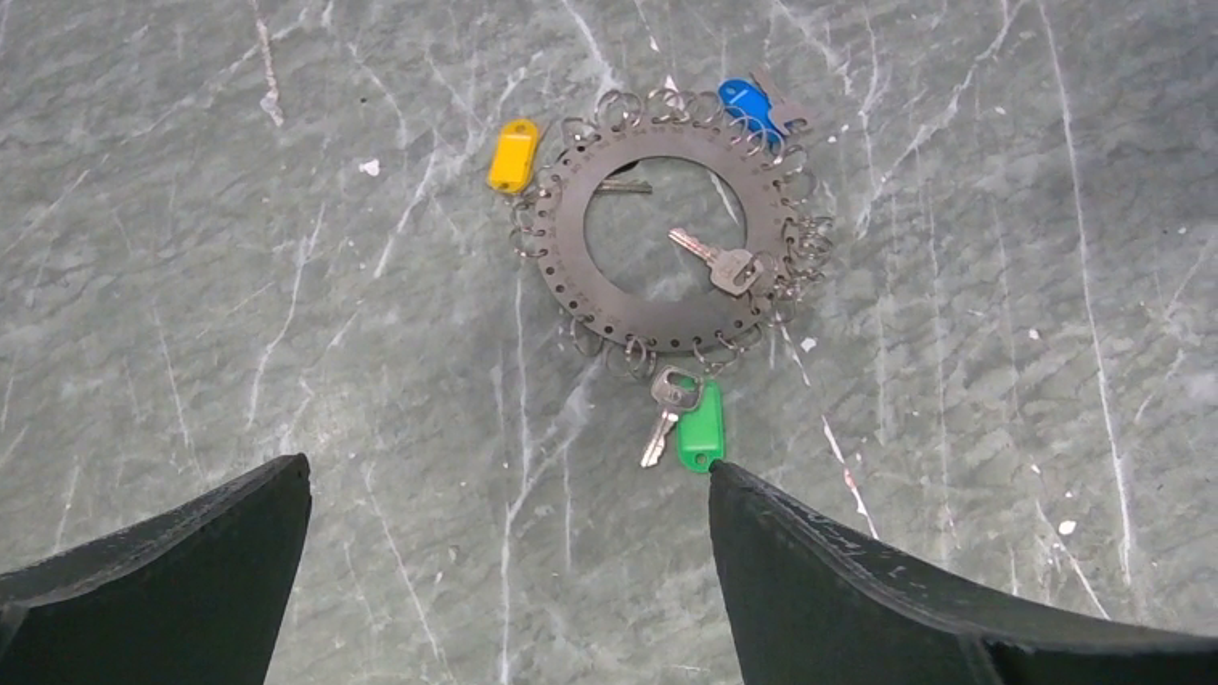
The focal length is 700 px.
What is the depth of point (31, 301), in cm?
39.1
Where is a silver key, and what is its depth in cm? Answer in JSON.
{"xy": [738, 269], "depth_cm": 35.9}
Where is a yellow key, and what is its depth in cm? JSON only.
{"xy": [519, 135], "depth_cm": 39.2}
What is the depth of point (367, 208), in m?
0.391
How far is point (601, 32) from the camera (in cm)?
41.2
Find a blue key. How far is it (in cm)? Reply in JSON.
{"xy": [747, 103], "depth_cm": 38.9}
